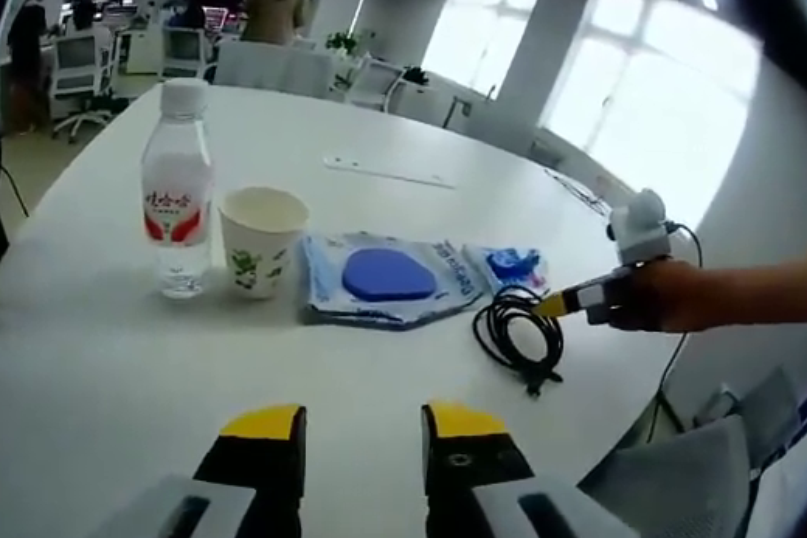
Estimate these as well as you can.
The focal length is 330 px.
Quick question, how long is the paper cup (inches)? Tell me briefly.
3.6 inches.
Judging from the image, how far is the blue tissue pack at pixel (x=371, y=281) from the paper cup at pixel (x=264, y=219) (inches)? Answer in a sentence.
My estimate is 4.8 inches.
